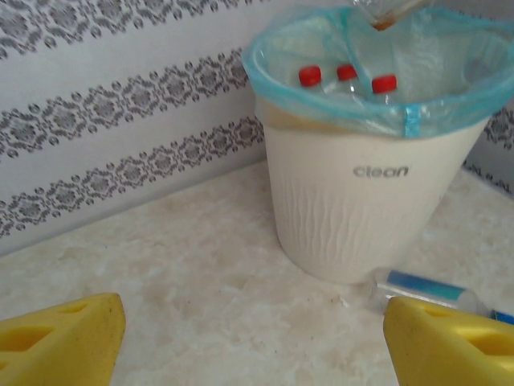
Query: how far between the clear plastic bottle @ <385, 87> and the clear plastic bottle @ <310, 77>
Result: 9.8 cm
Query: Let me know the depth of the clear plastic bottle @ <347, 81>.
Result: 45.6 cm
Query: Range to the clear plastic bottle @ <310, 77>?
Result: 43.2 cm
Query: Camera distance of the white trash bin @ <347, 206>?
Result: 34.0 cm
